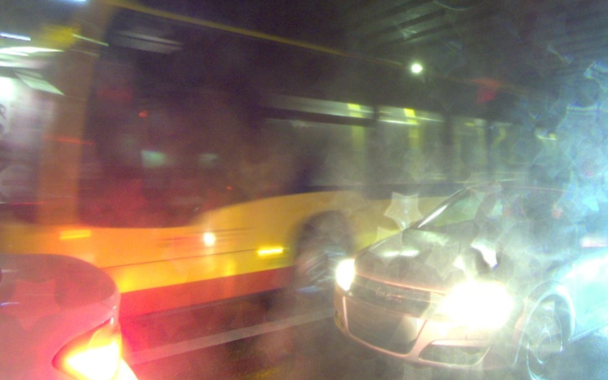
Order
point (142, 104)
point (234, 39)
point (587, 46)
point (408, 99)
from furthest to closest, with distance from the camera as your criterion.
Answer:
point (587, 46)
point (408, 99)
point (234, 39)
point (142, 104)

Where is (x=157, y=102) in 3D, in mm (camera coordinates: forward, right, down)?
(4399, -1238, -718)

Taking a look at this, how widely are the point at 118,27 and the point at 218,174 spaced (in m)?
1.46

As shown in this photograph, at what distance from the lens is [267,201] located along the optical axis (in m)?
5.16

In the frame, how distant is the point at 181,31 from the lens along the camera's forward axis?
446 cm

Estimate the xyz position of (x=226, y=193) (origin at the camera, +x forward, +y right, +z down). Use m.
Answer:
(4.90, -0.72, 0.03)

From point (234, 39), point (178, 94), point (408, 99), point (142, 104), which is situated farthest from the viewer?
point (408, 99)

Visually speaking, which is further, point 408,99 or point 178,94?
point 408,99

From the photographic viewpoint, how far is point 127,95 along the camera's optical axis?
4197 millimetres

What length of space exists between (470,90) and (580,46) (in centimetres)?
1025

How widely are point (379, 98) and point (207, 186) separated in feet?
8.16

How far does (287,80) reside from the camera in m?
5.27

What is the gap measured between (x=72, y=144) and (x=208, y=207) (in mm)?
1259

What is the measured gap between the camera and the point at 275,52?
5.29m

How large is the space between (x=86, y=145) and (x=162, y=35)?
1109mm

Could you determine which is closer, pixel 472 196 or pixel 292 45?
pixel 472 196

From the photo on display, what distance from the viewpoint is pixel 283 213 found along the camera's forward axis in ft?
17.4

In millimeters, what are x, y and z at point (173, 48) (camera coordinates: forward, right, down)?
(4508, -1133, -1187)

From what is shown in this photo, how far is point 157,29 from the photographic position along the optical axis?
441cm

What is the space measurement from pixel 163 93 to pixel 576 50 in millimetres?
15499

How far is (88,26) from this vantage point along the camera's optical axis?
424 cm

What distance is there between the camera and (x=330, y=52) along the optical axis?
5.66m

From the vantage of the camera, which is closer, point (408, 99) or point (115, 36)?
point (115, 36)
